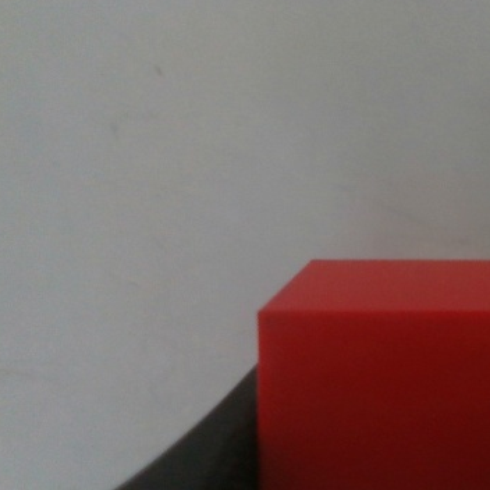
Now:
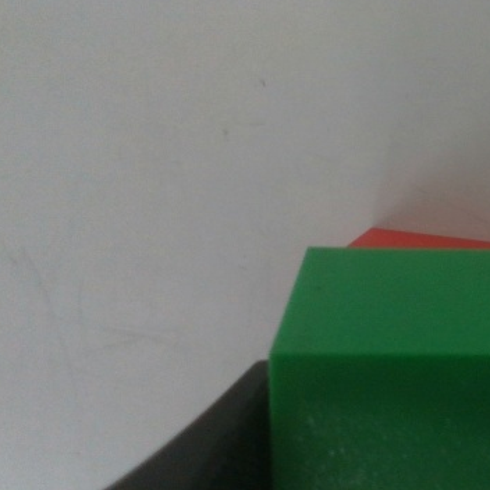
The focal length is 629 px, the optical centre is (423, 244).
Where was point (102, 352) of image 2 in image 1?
out of view
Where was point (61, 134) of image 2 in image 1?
out of view
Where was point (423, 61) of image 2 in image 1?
[334, 43]
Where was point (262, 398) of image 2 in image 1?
on the gripper
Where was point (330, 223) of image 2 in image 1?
[233, 226]
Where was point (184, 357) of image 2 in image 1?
[59, 390]
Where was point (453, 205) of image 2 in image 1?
[372, 201]
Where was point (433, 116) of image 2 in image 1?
[347, 103]
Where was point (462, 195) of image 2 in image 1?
[383, 190]
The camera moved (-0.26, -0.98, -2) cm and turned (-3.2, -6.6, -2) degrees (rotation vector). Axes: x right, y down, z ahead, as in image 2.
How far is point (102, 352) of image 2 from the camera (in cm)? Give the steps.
Same point in image 1: out of view, so can't triangulate
Depth by eye ≈ 21.1 cm
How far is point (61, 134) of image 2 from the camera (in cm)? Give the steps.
Same point in image 1: out of view, so can't triangulate
Depth by eye ≈ 20.1 cm
